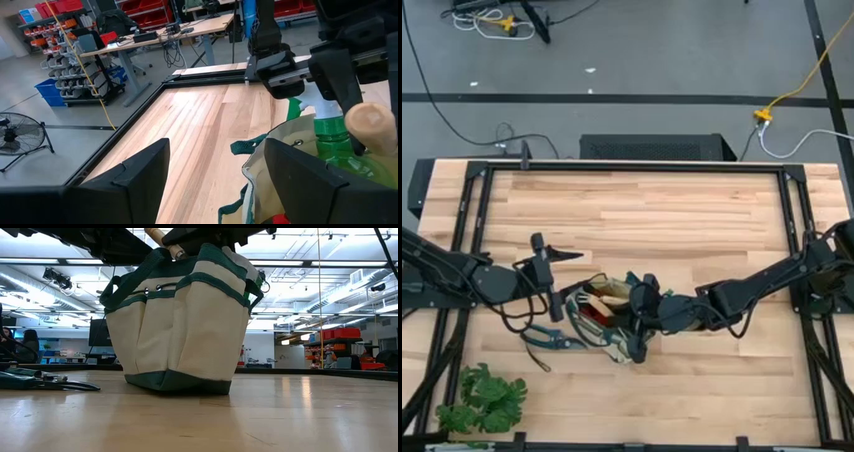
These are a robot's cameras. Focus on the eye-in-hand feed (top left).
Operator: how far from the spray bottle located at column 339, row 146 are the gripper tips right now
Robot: Approximately 0.15 m.
